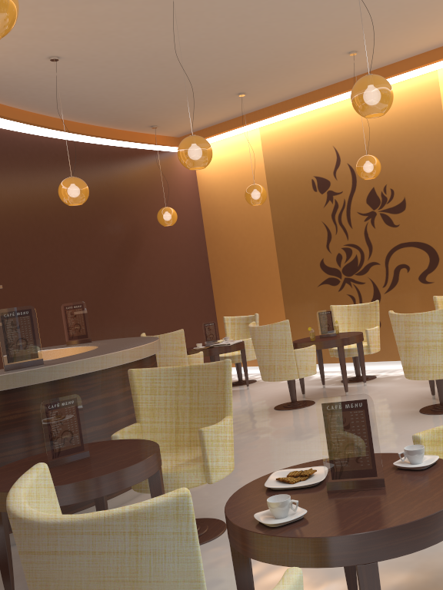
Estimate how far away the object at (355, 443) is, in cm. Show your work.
Edges: (345, 396), (357, 489)
Actual size ~ 33.4 cm
Apparent size = sqrt((357 - 345)**2 + (489 - 396)**2) = 94 px
Focal length ~ 680 px
Distance = focal length * actual size / apparent size = 680 * 33.4 / 94 = 241.6 cm
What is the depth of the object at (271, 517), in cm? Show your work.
Edges: (254, 514), (305, 513)
Actual size ~ 16.6 cm
Apparent size = sqrt((305 - 254)**2 + (514 - 513)**2) = 51 px
Distance = focal length * actual size / apparent size = 680 * 16.6 / 51 = 221.3 cm
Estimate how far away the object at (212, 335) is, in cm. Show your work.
Edges: (211, 321), (211, 345)
Actual size ~ 32.5 cm
Apparent size = 345 - 321 = 24 px
Distance = focal length * actual size / apparent size = 680 * 32.5 / 24 = 920.8 cm
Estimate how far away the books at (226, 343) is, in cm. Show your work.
Edges: (212, 343), (242, 342)
Actual size ~ 40.2 cm
Apparent size = sqrt((242 - 212)**2 + (343 - 342)**2) = 30 px
Distance = focal length * actual size / apparent size = 680 * 40.2 / 30 = 911.2 cm
